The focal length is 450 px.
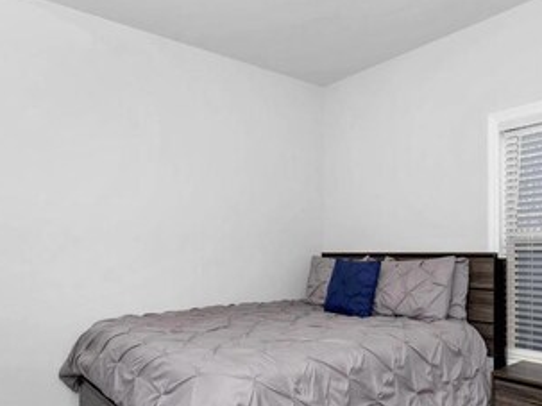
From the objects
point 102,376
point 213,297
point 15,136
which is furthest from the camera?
point 213,297

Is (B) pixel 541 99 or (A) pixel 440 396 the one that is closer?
(A) pixel 440 396

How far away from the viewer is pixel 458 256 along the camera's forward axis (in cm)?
294

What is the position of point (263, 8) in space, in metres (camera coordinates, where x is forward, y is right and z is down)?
(2.91, -0.05, -1.18)

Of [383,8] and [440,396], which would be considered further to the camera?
[383,8]

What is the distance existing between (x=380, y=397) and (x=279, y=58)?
2.64 meters

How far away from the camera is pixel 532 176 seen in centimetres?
283

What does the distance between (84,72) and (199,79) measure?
85 cm

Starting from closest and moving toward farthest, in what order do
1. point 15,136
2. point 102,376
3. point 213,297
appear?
point 102,376
point 15,136
point 213,297

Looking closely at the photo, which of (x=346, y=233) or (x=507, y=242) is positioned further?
(x=346, y=233)

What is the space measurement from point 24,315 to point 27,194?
704 millimetres

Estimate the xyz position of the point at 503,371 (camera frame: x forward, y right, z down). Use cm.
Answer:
(239, 125, 92)

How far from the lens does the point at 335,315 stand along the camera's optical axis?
298cm

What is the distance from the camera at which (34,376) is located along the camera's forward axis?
2.51 m

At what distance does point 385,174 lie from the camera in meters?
3.63

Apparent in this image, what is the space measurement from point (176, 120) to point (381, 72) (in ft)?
5.53

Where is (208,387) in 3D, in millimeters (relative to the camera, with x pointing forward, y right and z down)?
(1548, -225, 663)

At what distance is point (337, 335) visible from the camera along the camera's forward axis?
7.37 ft

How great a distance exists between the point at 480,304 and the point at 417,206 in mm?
869

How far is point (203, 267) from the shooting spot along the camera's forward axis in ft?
10.9

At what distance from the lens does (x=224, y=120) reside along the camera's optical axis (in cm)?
358

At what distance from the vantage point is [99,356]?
2.24 m

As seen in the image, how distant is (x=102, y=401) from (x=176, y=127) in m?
1.90
